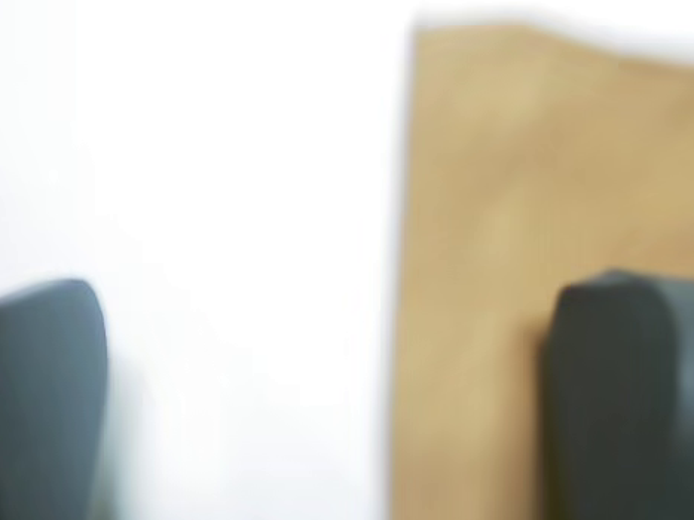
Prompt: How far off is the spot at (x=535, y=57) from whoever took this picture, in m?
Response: Approximately 0.130 meters.

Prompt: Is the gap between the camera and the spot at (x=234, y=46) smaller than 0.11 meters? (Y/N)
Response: N

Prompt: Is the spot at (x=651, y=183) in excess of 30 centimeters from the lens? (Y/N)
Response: N

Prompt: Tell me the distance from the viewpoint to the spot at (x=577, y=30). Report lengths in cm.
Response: It's about 13.2 centimeters away.

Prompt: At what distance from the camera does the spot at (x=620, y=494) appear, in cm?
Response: Somewhere near 8.4 centimeters.

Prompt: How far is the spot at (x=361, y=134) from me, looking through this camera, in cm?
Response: Somewhere near 13.8 centimeters.

